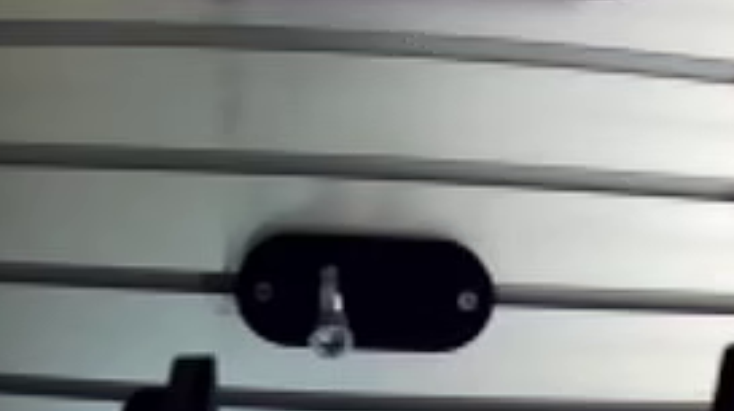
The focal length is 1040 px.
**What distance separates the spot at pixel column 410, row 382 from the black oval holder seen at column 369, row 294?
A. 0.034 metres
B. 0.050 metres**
B

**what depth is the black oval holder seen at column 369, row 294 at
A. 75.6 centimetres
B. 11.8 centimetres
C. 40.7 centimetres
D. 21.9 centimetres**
C

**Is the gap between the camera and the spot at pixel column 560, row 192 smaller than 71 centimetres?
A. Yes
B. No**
A

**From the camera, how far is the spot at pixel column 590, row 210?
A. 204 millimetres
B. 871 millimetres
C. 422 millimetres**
C

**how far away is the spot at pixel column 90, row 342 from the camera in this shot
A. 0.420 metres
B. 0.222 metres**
A

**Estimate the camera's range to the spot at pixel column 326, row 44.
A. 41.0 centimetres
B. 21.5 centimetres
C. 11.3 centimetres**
A

